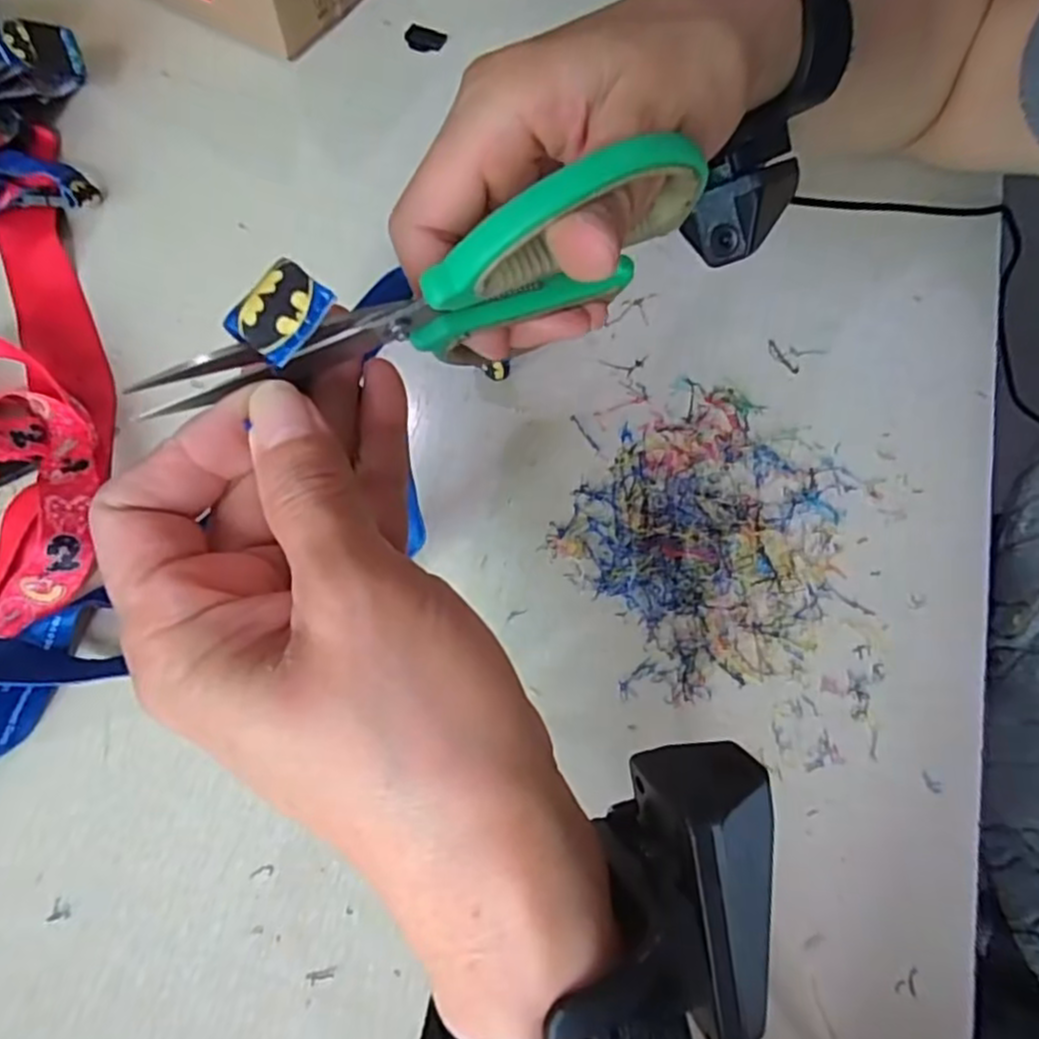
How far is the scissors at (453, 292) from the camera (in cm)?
17.2
